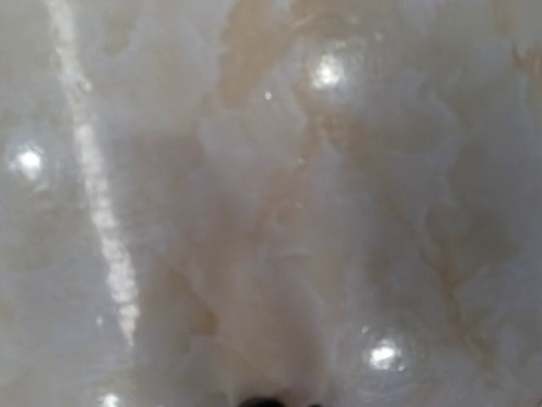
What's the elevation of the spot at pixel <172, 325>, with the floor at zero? 0mm
